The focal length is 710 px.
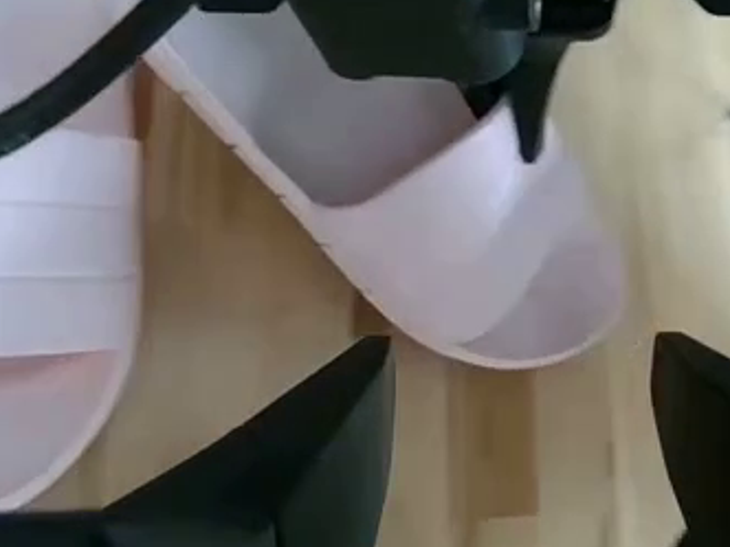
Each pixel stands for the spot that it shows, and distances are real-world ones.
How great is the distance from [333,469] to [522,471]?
260mm

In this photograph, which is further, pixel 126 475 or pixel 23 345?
pixel 126 475

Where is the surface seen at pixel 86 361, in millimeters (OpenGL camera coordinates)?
(-98, -31, -273)

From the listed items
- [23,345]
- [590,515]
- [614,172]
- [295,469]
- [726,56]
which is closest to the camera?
[295,469]

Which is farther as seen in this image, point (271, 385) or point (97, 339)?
point (271, 385)

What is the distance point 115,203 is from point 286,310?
0.084 metres

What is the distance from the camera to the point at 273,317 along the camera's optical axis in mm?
300

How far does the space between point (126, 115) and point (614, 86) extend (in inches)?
10.04

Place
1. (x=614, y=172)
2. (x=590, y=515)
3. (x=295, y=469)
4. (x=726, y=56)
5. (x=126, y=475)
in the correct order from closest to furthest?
(x=295, y=469) < (x=126, y=475) < (x=590, y=515) < (x=614, y=172) < (x=726, y=56)

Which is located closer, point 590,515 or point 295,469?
point 295,469

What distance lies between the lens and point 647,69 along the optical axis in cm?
39.7

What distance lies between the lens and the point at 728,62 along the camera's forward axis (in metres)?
0.420

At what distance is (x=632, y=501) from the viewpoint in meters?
0.326

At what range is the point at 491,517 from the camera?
1.001ft

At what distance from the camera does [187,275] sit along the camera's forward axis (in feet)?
0.966

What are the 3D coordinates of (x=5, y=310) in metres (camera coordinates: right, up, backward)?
(-0.107, -0.011, -0.233)

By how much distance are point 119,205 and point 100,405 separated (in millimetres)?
73

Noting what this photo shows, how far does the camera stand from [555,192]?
256mm

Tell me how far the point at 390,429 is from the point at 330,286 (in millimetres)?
211

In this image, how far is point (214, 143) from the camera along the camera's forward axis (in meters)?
0.311

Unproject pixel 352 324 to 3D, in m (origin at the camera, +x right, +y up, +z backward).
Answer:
(-0.004, -0.021, -0.309)

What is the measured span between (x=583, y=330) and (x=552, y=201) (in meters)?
0.063

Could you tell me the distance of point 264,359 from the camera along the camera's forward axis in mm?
295
